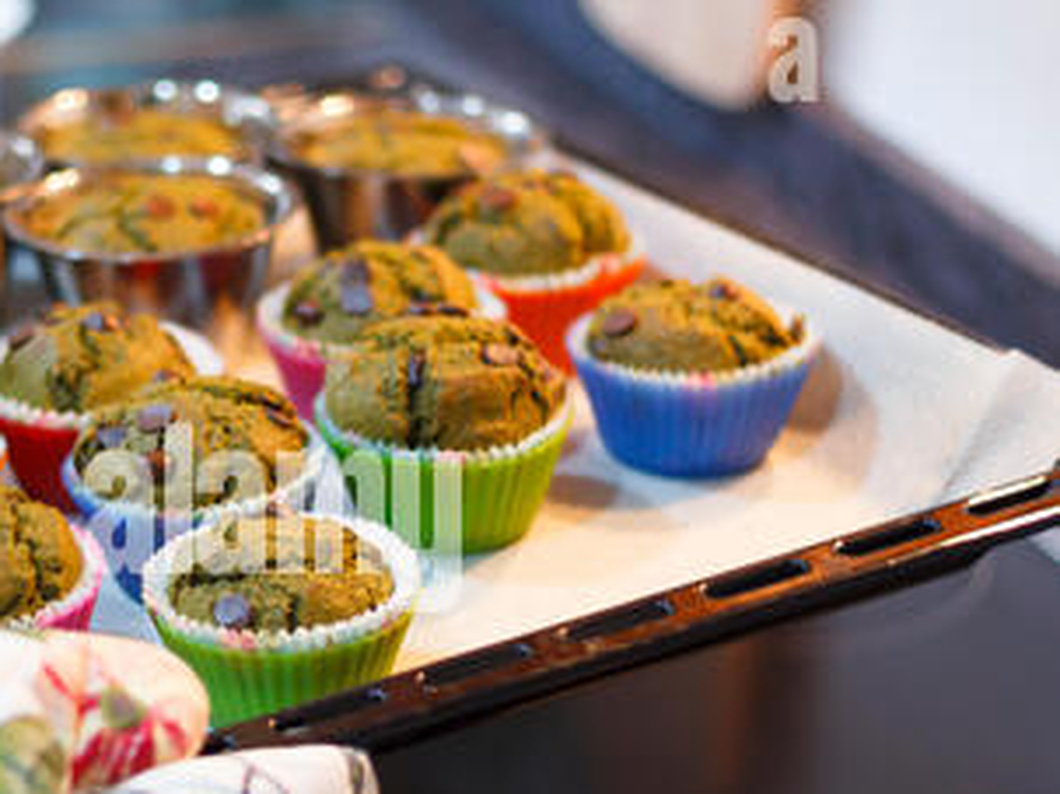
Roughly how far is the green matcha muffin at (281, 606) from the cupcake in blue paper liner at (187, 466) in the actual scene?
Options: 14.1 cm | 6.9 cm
6.9 cm
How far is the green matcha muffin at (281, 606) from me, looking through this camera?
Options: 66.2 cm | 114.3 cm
66.2 cm
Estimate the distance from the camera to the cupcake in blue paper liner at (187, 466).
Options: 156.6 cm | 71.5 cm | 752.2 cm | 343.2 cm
71.5 cm
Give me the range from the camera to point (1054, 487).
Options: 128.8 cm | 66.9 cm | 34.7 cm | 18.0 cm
66.9 cm
